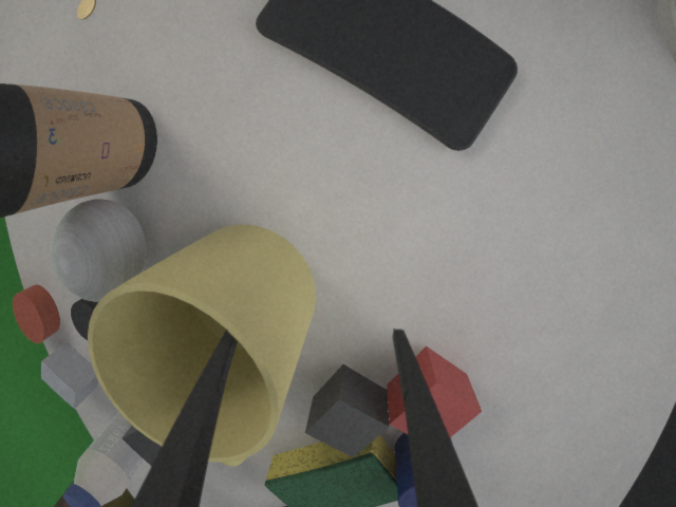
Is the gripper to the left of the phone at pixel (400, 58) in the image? Yes
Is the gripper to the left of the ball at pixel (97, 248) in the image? No
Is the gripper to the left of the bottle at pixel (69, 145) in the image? No
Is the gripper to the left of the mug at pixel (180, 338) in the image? No
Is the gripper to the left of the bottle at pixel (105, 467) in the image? No
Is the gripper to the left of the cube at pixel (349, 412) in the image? Yes
